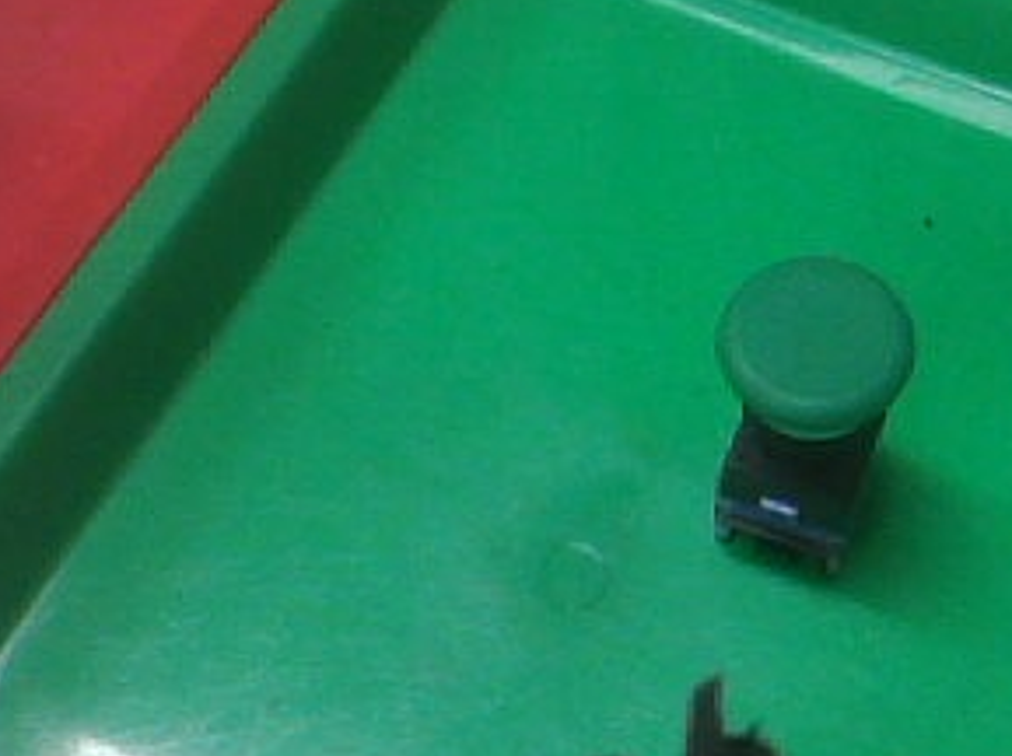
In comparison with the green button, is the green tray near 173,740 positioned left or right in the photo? Left.
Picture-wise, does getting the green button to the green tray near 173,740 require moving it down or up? Down.
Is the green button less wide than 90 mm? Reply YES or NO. YES.
